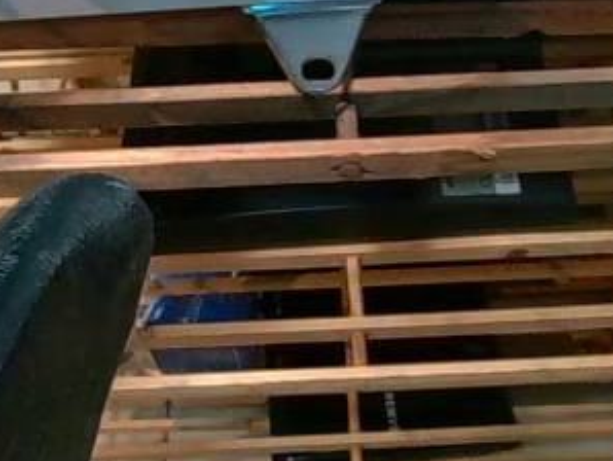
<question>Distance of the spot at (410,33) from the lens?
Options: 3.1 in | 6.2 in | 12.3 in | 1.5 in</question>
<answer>12.3 in</answer>
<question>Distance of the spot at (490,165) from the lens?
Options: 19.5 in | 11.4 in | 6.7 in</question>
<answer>11.4 in</answer>
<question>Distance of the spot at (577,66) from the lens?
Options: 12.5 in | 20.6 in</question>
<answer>12.5 in</answer>
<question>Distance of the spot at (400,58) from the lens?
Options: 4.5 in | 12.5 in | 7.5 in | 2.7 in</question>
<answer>12.5 in</answer>
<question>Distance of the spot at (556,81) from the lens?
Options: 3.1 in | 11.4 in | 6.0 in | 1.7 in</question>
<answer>11.4 in</answer>
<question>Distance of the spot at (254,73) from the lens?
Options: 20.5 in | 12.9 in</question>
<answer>12.9 in</answer>
